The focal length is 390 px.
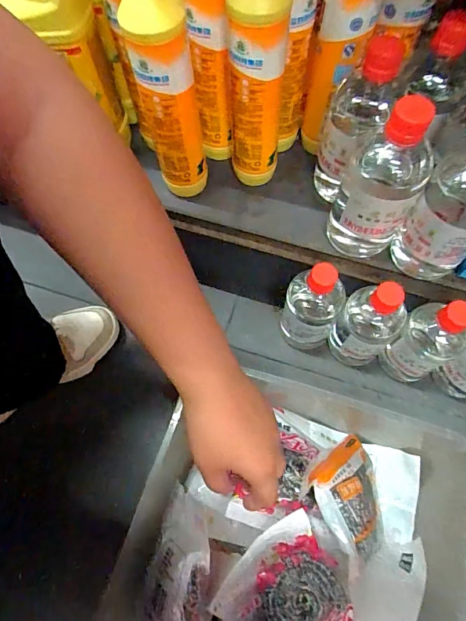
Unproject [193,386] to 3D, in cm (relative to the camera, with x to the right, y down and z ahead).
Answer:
(-2.8, 5.4, 27.2)

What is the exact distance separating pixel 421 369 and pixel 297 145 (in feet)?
1.075

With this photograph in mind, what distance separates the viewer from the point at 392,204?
0.340 meters

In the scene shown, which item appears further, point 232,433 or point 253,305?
point 253,305

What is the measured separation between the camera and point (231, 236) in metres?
0.470

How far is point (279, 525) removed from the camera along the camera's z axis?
37.9 centimetres

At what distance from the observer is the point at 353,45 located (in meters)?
0.361

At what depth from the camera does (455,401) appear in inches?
20.72

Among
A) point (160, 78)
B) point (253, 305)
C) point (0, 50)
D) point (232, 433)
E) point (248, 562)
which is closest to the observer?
point (0, 50)

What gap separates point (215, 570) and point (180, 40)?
18.31 inches

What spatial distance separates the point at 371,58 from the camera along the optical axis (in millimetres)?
370

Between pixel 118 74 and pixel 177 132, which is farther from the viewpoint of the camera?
pixel 118 74

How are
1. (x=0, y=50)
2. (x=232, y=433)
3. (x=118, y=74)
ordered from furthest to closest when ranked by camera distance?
(x=118, y=74) > (x=232, y=433) > (x=0, y=50)

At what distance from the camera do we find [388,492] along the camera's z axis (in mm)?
462

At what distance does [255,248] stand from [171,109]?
181 millimetres

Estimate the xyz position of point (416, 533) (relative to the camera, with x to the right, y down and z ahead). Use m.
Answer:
(0.201, 0.245, 0.422)

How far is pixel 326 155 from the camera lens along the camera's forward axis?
398 millimetres

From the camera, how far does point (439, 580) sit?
38.1 centimetres

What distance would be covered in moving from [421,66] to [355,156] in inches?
4.18

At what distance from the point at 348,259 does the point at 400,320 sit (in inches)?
3.64

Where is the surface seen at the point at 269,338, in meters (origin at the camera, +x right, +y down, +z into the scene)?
(0.055, 0.041, 0.574)

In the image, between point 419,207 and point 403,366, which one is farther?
point 403,366

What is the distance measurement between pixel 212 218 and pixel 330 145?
0.515ft
